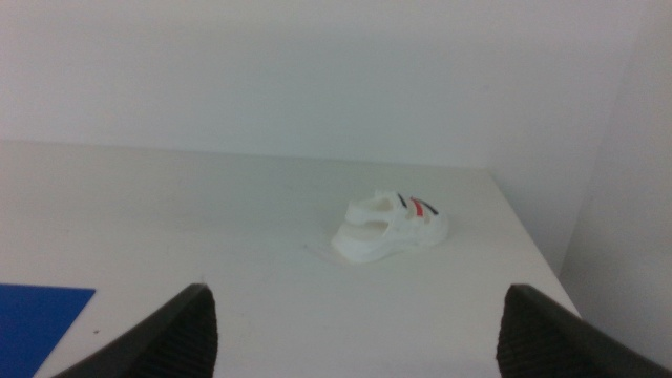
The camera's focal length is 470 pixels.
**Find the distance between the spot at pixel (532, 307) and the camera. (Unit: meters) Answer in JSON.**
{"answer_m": 0.101}

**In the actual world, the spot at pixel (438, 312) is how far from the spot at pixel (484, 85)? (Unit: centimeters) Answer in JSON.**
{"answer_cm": 35.6}

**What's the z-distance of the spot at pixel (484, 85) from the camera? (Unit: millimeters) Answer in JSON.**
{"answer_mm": 615}

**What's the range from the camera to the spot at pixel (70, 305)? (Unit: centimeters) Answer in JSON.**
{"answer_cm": 36.6}

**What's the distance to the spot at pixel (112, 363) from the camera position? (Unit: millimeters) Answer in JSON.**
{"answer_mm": 79}

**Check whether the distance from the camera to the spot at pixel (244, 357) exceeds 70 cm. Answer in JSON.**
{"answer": false}

